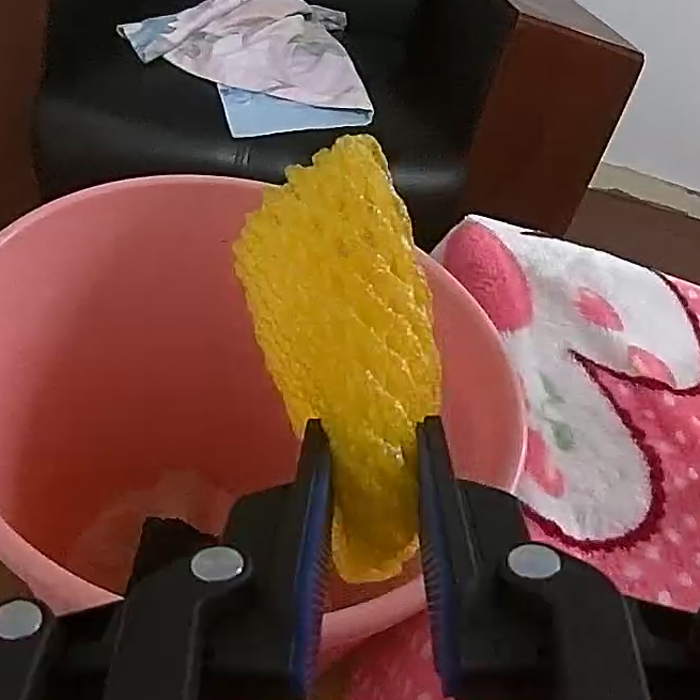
Estimate the physical length of the yellow wrapper at column 325, row 260 from the picture. Use cm. Number only. Answer: 7.8
How wide do my fingers need to spread to hold the yellow wrapper at column 325, row 260? Use cm. Number only. Answer: 3.1
Out of the pink bucket at column 99, row 390 and the yellow wrapper at column 325, row 260, which one is the farther away? Answer: pink bucket
